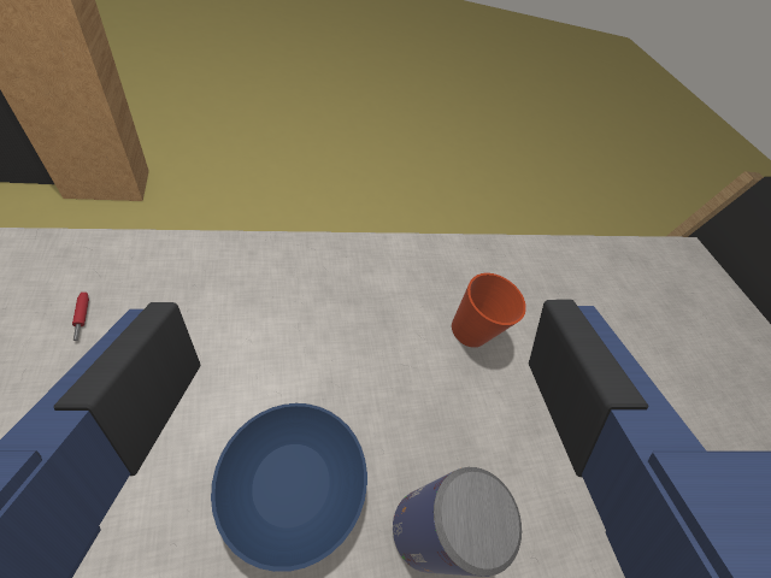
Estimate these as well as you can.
From the wrist camera view, how far is the bowl at <289, 487> from the fingertips? A rough figure will do.
Distance is 12 inches.
From the wrist camera view, how far is the cup at <493, 304> from the fingertips? A rough figure will do.
Distance is 16 inches.
From the wrist camera view, how far is the can at <459, 525> from the fingertips? A rough figure will do.
Distance is 8 inches.
